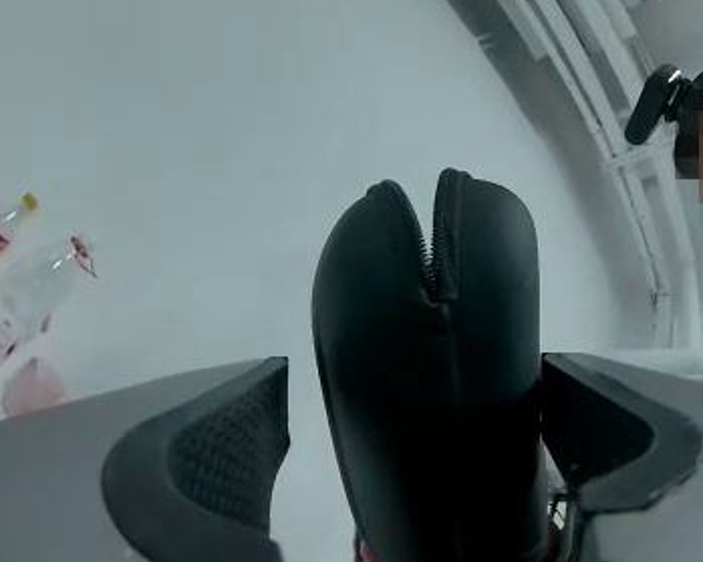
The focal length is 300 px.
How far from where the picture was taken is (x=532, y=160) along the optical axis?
3.931 feet

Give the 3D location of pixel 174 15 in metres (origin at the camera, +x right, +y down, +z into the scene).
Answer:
(-0.468, -0.591, 0.531)

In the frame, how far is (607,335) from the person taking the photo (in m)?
1.426

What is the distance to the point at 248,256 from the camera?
24.54 inches

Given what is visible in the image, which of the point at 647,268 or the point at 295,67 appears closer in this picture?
the point at 295,67

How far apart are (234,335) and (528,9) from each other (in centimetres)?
171.2

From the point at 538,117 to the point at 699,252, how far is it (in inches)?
52.94

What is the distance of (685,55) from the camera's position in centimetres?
76.3

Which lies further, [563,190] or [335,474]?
[563,190]

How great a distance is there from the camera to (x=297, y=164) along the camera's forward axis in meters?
0.677

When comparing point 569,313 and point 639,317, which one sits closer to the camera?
point 569,313

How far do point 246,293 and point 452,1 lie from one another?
161.3cm

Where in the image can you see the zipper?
[430, 268]

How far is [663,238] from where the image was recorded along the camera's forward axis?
1.249 metres

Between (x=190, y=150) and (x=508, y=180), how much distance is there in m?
1.103

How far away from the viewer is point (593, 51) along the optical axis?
34.72 inches

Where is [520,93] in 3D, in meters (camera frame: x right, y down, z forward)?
(0.877, -0.981, 1.237)

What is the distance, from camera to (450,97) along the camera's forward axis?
3.126 feet
